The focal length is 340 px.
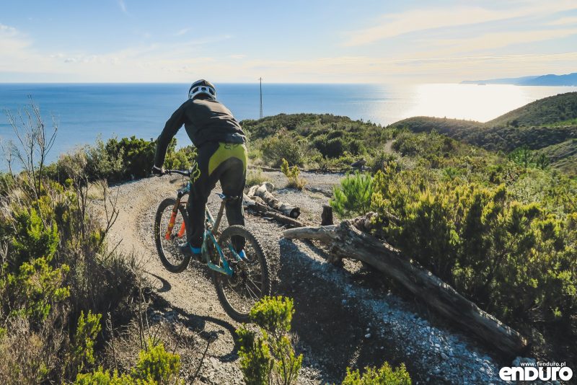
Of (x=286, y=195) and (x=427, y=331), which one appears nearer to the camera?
(x=427, y=331)

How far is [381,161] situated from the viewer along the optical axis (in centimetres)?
1548

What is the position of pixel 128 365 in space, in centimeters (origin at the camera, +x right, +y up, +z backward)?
(-141, -152, -301)

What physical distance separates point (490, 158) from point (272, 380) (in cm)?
2127

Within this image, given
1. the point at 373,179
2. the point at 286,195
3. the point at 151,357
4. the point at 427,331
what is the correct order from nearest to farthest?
the point at 151,357 → the point at 427,331 → the point at 373,179 → the point at 286,195

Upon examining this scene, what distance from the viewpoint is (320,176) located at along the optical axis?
13.8 m

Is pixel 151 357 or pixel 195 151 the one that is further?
pixel 195 151

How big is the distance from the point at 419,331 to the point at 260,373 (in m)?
1.99

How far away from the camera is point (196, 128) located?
414 centimetres

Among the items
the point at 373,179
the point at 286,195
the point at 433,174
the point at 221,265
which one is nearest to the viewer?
the point at 221,265

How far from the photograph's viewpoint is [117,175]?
1162 centimetres

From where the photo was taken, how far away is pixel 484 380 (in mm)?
2922

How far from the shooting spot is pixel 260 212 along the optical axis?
7355mm

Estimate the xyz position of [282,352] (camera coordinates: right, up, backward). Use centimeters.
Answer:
(-4, -112, -240)

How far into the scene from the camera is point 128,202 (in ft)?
28.9

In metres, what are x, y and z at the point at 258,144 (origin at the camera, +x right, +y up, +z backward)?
(-2.00, 3.20, -22.92)

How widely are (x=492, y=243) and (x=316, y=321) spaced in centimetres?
214

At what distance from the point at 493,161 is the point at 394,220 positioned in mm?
18180

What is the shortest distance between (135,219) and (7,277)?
469 centimetres

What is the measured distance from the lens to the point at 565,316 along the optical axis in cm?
336

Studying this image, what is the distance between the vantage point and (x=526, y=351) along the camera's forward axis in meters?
3.08

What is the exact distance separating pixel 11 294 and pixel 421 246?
13.7ft

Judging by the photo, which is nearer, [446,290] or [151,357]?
[151,357]
